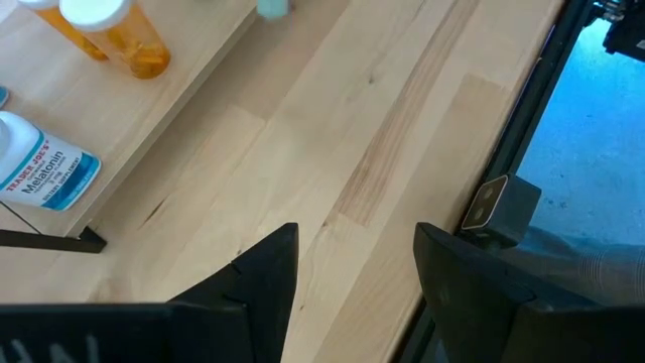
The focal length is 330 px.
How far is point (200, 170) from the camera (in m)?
0.299
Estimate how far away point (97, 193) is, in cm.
24.7
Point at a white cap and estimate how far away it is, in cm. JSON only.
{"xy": [93, 15], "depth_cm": 21.3}
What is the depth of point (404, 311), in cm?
26.0
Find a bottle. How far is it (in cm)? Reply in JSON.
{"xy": [47, 169], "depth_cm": 21.3}
